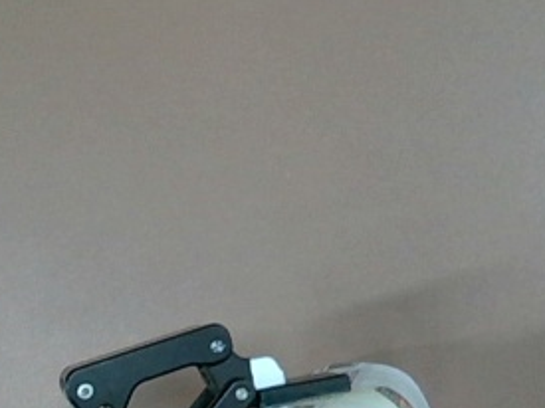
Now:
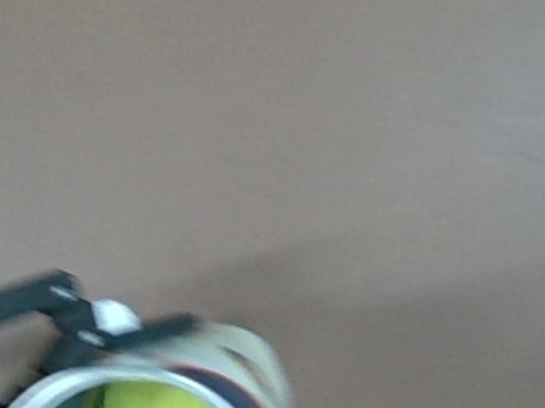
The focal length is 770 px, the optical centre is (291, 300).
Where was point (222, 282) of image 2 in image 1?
[363, 317]
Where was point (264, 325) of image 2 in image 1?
[410, 361]
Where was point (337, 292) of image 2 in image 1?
[485, 323]
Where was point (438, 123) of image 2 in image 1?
out of view
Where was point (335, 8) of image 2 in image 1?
[470, 29]
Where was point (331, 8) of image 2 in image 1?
[466, 29]
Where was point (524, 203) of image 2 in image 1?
out of view
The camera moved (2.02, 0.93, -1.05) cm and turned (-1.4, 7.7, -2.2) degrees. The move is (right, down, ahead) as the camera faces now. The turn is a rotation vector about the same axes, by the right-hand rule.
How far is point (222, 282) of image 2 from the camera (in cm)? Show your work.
Same point in image 1: (363, 317)
Lens distortion: small
Without the rotation = (363, 317) rotated by (1.4, -7.7, 2.2) degrees = (259, 299)
Shift in x = 259 - 222 = 37 px
Pixels from centre = 259 - 291 = -32 px
Depth = (focal length * move right - pixels from centre * move ahead) / shift = (770 * 2.02 - (-32) * (-1.05)) / 37 = (1555.4 - 33.6) / 37 = 1521.8 / 37 = 41.1 cm
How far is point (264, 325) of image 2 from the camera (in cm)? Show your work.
Same point in image 1: (410, 361)
Lens distortion: small
Without the rotation = (410, 361) rotated by (1.4, -7.7, 2.2) degrees = (303, 344)
Shift in x = 303 - 264 = 39 px
Pixels from centre = 303 - 291 = 12 px
Depth = (focal length * move right - pixels from centre * move ahead) / shift = (770 * 2.02 - 12 * (-1.05)) / 39 = (1555.4 - (-12.6)) / 39 = 1568 / 39 = 40.2 cm
